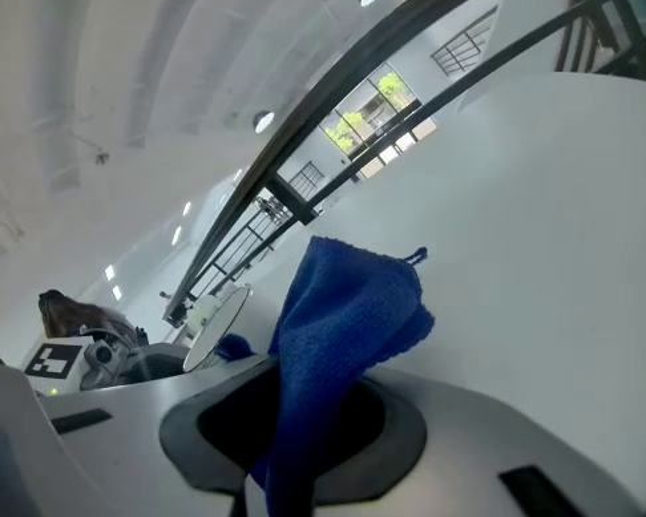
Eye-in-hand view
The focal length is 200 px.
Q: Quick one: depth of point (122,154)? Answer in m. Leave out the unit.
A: 2.33
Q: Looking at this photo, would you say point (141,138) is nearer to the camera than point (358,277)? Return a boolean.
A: false
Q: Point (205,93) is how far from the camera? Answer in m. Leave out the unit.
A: 3.09
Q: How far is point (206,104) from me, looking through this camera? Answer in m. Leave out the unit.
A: 3.35
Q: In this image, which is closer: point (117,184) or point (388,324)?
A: point (388,324)
